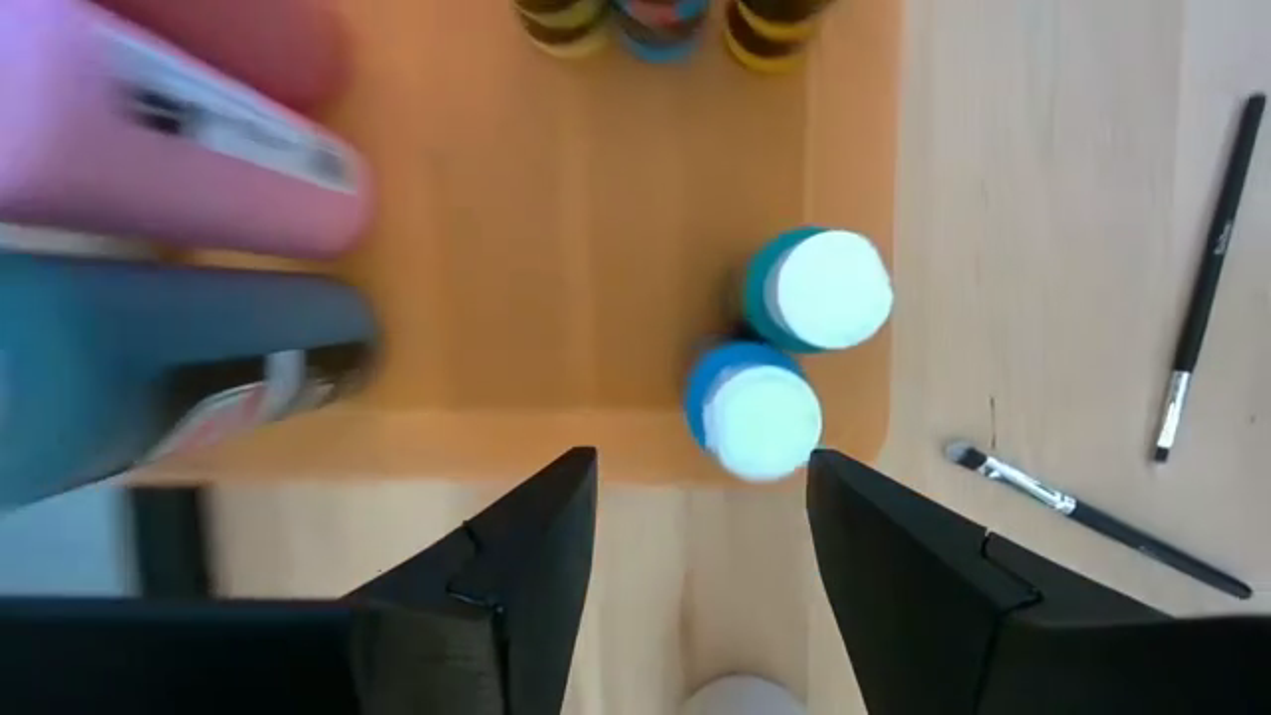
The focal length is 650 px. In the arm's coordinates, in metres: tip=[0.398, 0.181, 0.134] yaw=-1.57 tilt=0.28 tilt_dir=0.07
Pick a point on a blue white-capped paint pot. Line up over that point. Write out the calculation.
Blue white-capped paint pot: pixel (751, 406)
Going straight down, the gripper lands at: (686, 423)
Error right in the image: about 0.014 m
Error up in the image: about 0.006 m
Image right, in the arm's axes = (cos(yaw), sin(yaw)) = (cos(-1.57), sin(-1.57)) = (0.001, -1.000)
Image up, in the arm's axes = (-sin(yaw), cos(yaw)) = (1.000, 0.001)
Move = error right * image right + error up * image up = 0.014 * (0.001, -1.000) + 0.006 * (1.000, 0.001) = (0.006, -0.014) m
New position = tip + move = (0.398, 0.181) + (0.006, -0.014) = (0.404, 0.167) m
Length of the move = sqrt(0.006^2 + (-0.014)^2) = 0.015 m
Already lined up (within 0.02 m)? 0.015 < 0.02, so yes
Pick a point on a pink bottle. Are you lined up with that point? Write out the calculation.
Pink bottle: pixel (151, 151)
Going straight down, the gripper lands at: (686, 423)
Error right in the image: about -0.113 m
Error up in the image: about 0.062 m
Image right, in the arm's axes = (cos(yaw), sin(yaw)) = (cos(-1.57), sin(-1.57)) = (0.001, -1.000)
Image up, in the arm's axes = (-sin(yaw), cos(yaw)) = (1.000, 0.001)
Move = error right * image right + error up * image up = -0.113 * (0.001, -1.000) + 0.062 * (1.000, 0.001) = (0.062, 0.113) m
New position = tip + move = (0.398, 0.181) + (0.062, 0.113) = (0.460, 0.294) m
Length of the move = sqrt(0.062^2 + 0.113^2) = 0.129 m
Lined up (within 0.02 m)? 0.129 >= 0.02, so no
